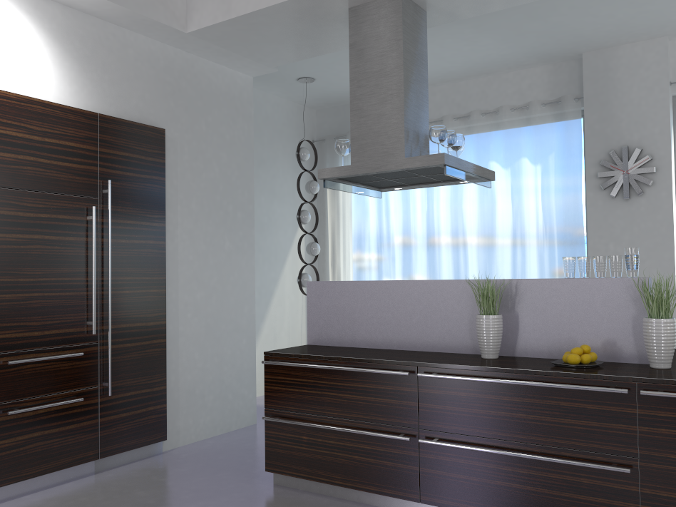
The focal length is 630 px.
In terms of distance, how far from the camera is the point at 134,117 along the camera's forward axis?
15.6 feet

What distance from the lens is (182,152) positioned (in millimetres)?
5148

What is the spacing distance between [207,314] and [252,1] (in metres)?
2.49

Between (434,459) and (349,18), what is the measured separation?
9.70ft

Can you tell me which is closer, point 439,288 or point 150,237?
point 439,288

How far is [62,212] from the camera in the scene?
4176mm

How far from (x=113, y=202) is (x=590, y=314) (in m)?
3.23

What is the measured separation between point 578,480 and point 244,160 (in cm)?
393

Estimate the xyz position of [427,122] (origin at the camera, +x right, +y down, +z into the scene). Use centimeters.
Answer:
(63, -92, 444)

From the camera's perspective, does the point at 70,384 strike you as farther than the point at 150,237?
No

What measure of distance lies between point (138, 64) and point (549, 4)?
3.28 m

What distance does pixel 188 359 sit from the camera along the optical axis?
202 inches

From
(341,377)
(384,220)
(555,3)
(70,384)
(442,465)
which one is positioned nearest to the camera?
(442,465)

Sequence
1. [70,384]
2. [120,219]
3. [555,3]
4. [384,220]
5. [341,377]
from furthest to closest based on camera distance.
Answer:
1. [384,220]
2. [555,3]
3. [120,219]
4. [70,384]
5. [341,377]

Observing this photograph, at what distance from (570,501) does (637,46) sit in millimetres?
4638

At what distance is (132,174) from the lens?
4.66 meters

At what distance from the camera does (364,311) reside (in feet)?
13.8

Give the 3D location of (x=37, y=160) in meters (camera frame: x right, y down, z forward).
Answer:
(-1.92, -0.59, 4.05)

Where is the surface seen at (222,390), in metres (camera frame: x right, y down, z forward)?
(-0.99, 1.18, 5.43)

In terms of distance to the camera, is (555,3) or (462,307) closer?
(462,307)

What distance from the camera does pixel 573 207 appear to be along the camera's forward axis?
20.7ft

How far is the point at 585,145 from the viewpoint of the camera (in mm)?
6198

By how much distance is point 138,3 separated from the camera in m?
4.46
